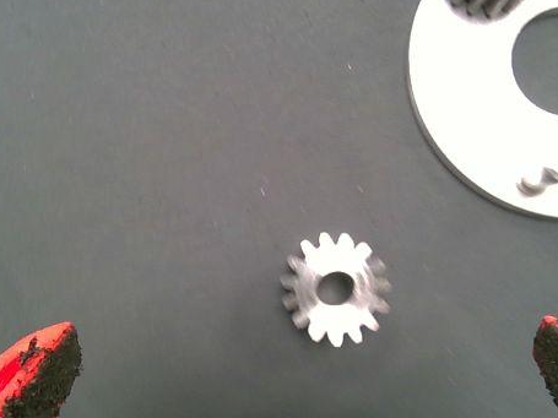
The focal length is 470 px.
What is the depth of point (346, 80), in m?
0.213
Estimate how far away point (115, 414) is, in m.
0.201
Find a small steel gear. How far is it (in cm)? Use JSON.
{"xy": [335, 288], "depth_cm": 19.7}
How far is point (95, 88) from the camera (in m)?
0.213
